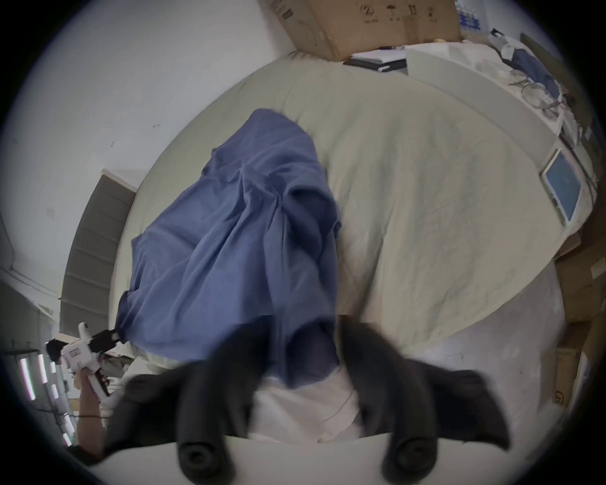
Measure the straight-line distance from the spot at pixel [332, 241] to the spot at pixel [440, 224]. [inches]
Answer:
Best guess: 3.8 inches.
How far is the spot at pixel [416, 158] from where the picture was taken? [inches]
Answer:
Maybe 5.9 inches.
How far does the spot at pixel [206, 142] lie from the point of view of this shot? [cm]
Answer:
40.8 centimetres or so.
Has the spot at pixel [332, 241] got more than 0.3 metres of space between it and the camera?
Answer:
no
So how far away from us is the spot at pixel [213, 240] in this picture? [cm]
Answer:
The spot at pixel [213, 240] sits about 21.4 centimetres away.
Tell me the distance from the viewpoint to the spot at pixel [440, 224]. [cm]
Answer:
Around 12.3 centimetres.
